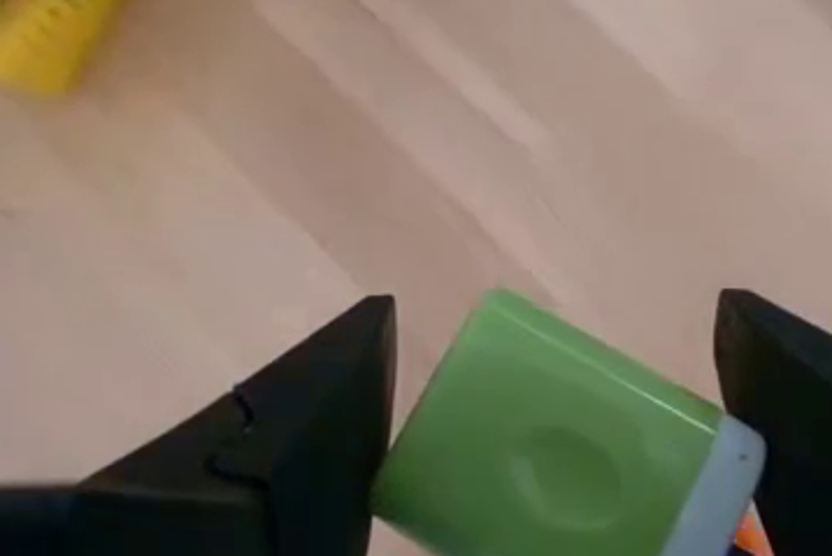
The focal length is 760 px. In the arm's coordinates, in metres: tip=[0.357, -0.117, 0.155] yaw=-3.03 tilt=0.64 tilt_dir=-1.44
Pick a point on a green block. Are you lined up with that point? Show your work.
Green block: at (549, 457)
Going straight down, the gripper lands at: (566, 330)
Offset right in the picture ≈ -0.004 m
Offset up in the picture ≈ -0.016 m
Picture right, in the arm's axes = (cos(yaw), sin(yaw)) = (cos(-3.03), sin(-3.03)) = (-0.994, -0.111)
Picture up, in the arm's axes = (-sin(yaw), cos(yaw)) = (0.111, -0.994)
Move = offset right × picture right + offset up × picture up = -0.004 × (-0.994, -0.111) + (-0.016) × (0.111, -0.994) = (0.002, 0.016) m
Target = tip + move = (0.357, -0.117) + (0.002, 0.016) = (0.359, -0.101) m
Distance to move = √(0.002² + 0.016²) = 0.016 m
Lined up (within 0.02 m)? 0.016 < 0.02, so yes
